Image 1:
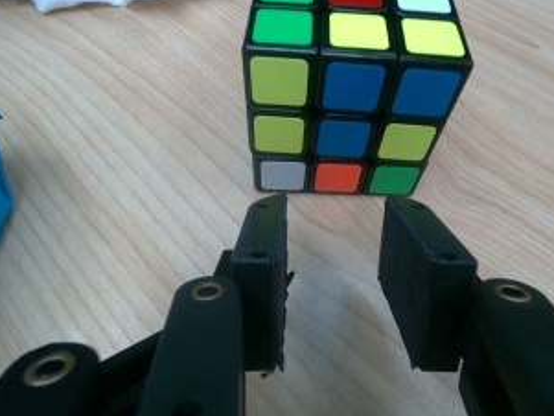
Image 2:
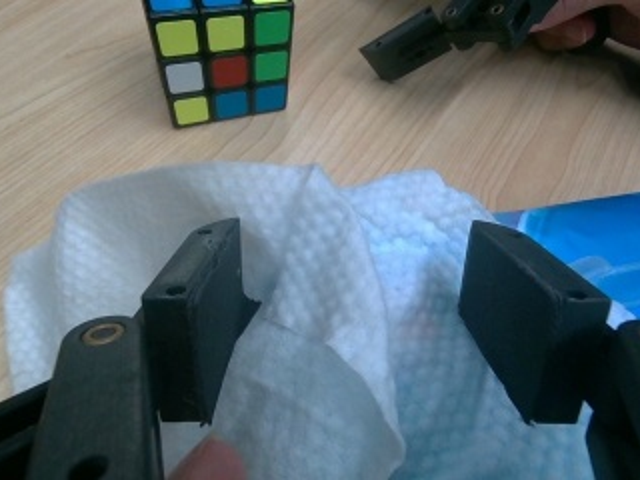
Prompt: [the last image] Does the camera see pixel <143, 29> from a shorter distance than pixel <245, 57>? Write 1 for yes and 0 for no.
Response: 0

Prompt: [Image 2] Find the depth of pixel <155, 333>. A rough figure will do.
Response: 7 cm

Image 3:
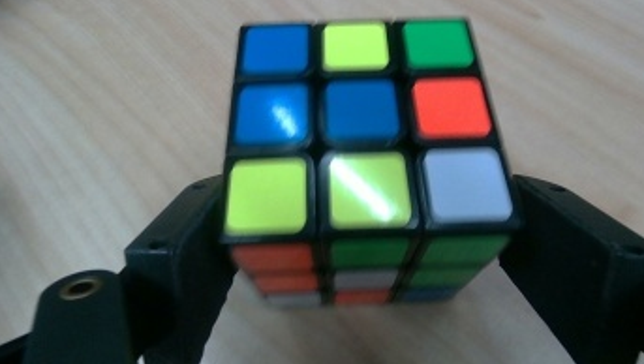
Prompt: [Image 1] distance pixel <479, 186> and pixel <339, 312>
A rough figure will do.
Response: 7 cm

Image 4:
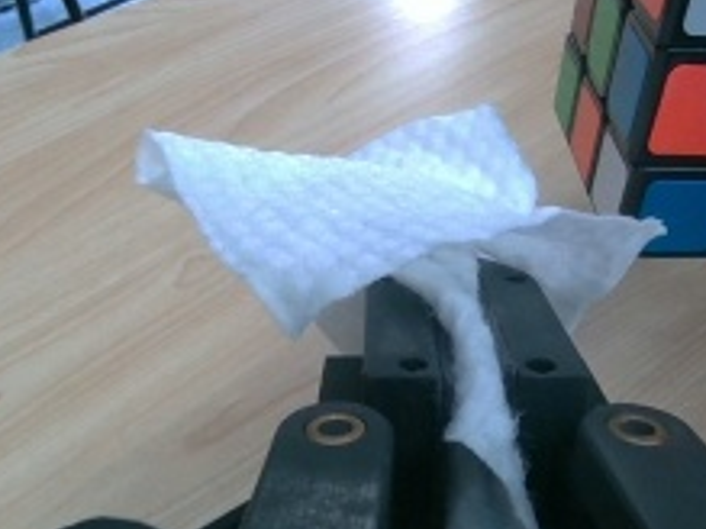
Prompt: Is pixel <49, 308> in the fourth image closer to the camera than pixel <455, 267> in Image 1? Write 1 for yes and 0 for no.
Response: 0

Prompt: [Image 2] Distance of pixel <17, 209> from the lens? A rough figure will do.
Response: 17 cm

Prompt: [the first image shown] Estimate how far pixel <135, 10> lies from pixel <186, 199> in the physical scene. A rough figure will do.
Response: 12 cm

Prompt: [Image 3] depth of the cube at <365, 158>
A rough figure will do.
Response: 8 cm

